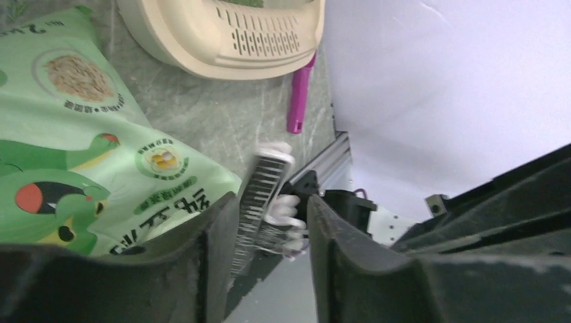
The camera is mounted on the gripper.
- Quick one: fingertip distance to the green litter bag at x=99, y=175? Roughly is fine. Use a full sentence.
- Distance from the claw tips to the green litter bag at x=99, y=175 is estimated at 125 mm.
